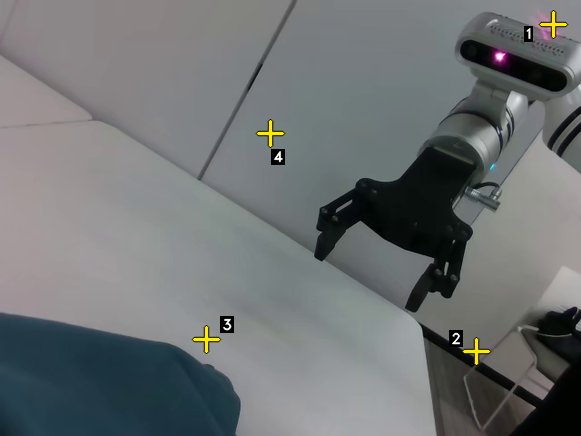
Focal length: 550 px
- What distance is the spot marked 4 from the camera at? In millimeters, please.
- about 800 mm
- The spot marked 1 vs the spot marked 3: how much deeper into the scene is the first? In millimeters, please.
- about 221 mm
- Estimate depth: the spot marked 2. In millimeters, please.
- about 2679 mm
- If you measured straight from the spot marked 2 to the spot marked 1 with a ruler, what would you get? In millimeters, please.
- about 2243 mm
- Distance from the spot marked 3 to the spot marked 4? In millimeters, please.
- about 398 mm
